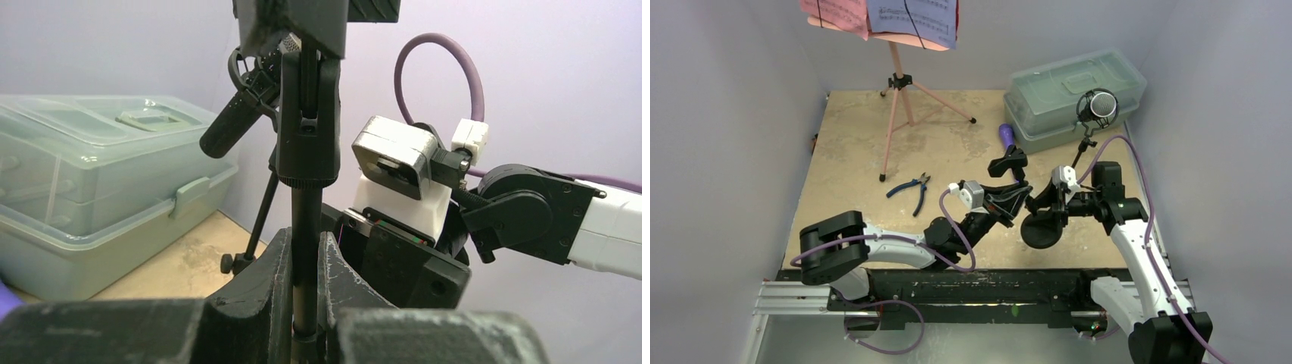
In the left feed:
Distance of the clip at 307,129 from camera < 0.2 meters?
yes

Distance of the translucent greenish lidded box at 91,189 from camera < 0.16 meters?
no

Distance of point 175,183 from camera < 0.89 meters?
yes

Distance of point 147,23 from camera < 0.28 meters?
no

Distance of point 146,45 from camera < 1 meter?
yes

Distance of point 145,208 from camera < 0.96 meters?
yes

